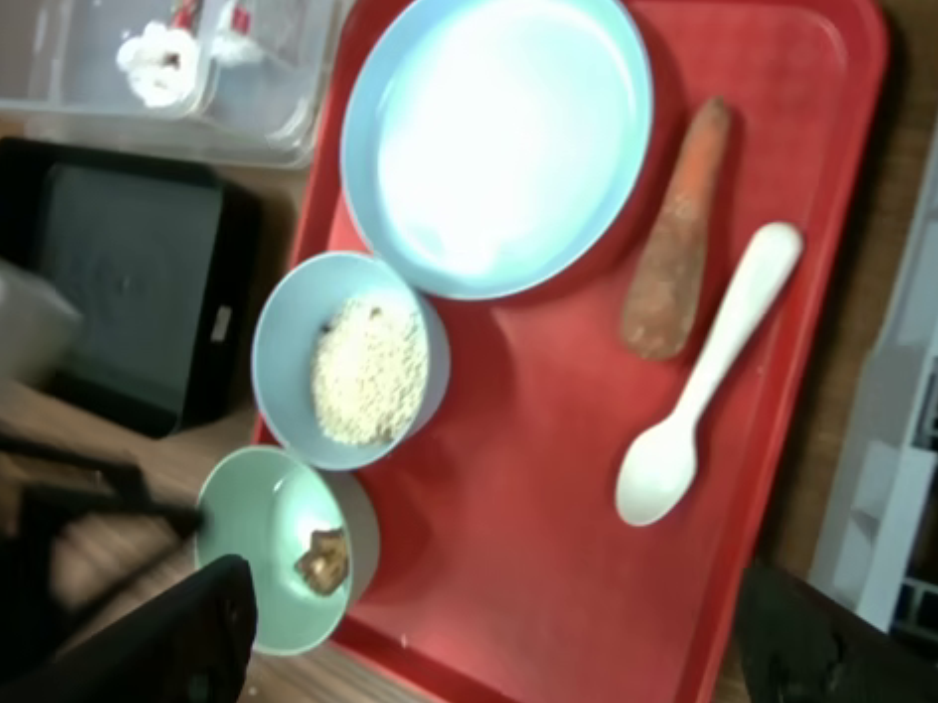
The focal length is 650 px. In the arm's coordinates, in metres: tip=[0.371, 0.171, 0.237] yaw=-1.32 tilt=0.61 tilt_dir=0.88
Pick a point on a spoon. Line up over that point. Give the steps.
Spoon: pixel (700, 402)
Where the gripper would land: (682, 450)
Gap right in the picture: about 0.009 m
Gap up in the picture: about 0.023 m
Picture right, in the arm's axes = (cos(yaw), sin(yaw)) = (cos(-1.32), sin(-1.32)) = (0.248, -0.969)
Picture up, in the arm's axes = (-sin(yaw), cos(yaw)) = (0.969, 0.248)
Move = gap right * picture right + gap up * picture up = 0.009 * (0.248, -0.969) + 0.023 * (0.969, 0.248) = (0.025, -0.003) m
New position = tip + move = (0.371, 0.171) + (0.025, -0.003) = (0.396, 0.168) m
Distance to move = sqrt(0.025^2 + (-0.003)^2) = 0.025 m
Lined up already (within 0.02 m)? 0.025 >= 0.02, so no
